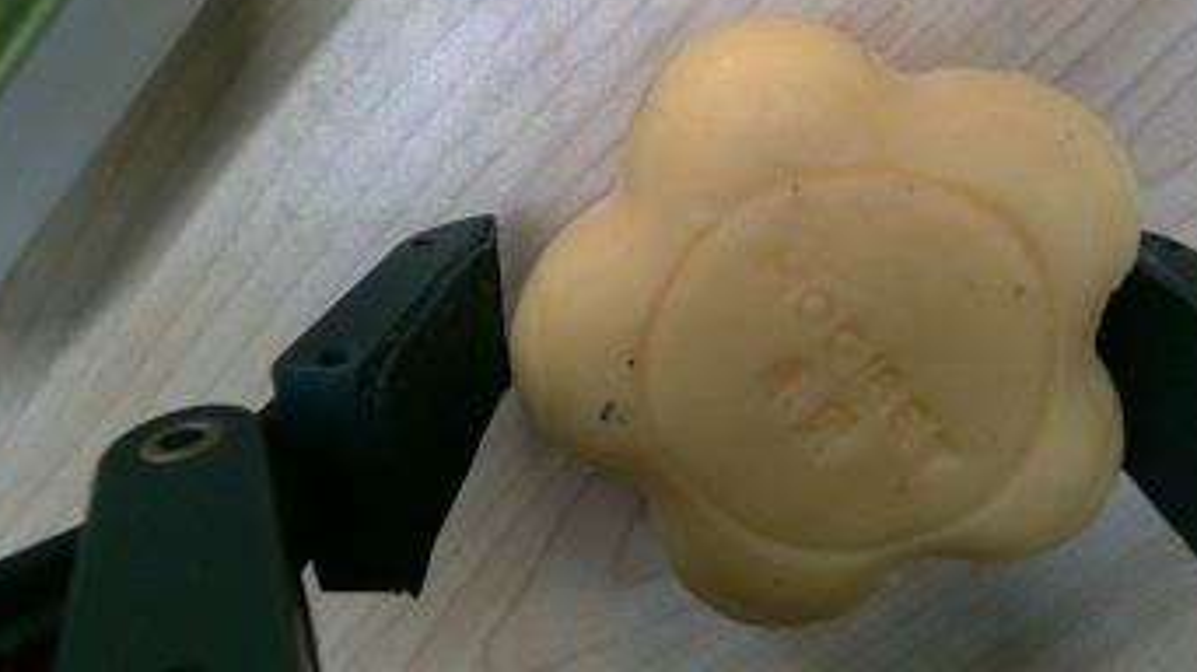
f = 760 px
The real width of the flower-shaped yellow soap is roughly 57 millimeters.
The scene depth at the flower-shaped yellow soap is 66 millimeters.
